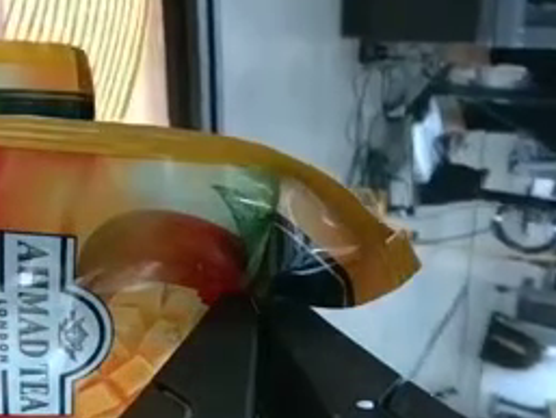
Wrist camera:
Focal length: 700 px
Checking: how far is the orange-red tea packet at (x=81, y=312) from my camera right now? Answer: 104mm
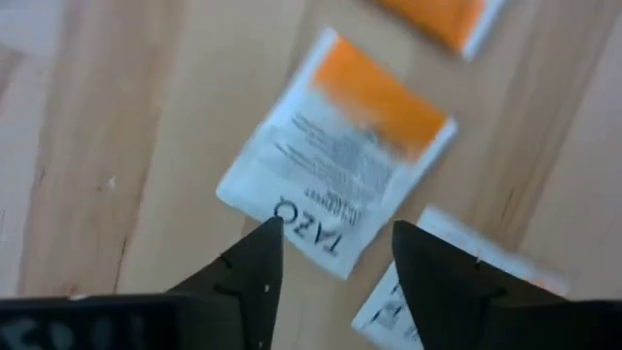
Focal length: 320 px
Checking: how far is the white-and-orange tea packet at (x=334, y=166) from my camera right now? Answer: 134mm
